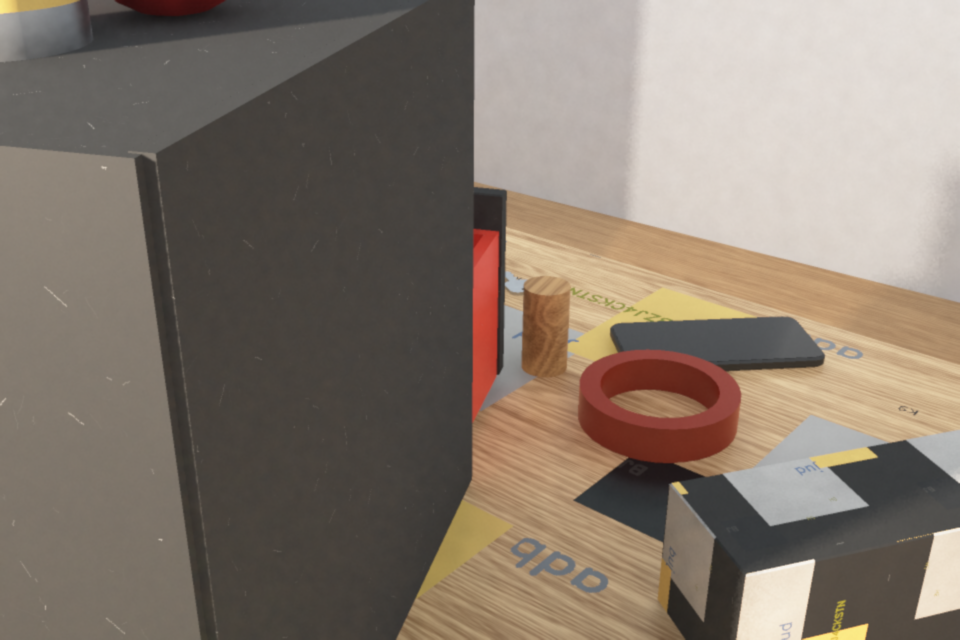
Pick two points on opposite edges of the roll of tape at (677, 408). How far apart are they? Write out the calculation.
True size ≈ 9.8 cm
Edge pixels: (579, 397), (738, 415)
Size in pixels = √((738 − 579)² + (415 − 397)²) = 160 px
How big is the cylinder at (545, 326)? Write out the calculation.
True size ≈ 6.9 cm
Edge pixels: (544, 376), (547, 276)
Size in pixels = √((547 − 544)² + (376 − 276)²) = 100 px
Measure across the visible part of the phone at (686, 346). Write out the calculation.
True size ≈ 14.6 cm
Edge pixels: (616, 349), (813, 341)
Size in pixels = √((813 − 616)² + (349 − 341)²) = 197 px
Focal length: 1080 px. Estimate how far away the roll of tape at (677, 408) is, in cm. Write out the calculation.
Depth = focal length × true size ÷ size in pixels = 1080 × 9.8 ÷ 160 = 66.2 cm
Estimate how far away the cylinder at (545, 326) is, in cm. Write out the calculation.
Depth = focal length × true size ÷ size in pixels = 1080 × 6.9 ÷ 100 = 74.5 cm
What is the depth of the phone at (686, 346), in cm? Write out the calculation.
Depth = focal length × true size ÷ size in pixels = 1080 × 14.6 ÷ 197 = 80.0 cm
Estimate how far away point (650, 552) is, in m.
0.579
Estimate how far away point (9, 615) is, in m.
0.339
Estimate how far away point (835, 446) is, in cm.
67.5
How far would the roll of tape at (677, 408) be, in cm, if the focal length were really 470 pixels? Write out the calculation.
Depth = focal length × true size ÷ size in pixels = 470 × 9.8 ÷ 160 = 28.8 cm
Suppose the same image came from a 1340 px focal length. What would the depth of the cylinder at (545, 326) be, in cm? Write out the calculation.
Depth = focal length × true size ÷ size in pixels = 1340 × 6.9 ÷ 100 = 92.5 cm
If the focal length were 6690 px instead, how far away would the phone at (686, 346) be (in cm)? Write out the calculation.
Depth = focal length × true size ÷ size in pixels = 6690 × 14.6 ÷ 197 = 495.8 cm
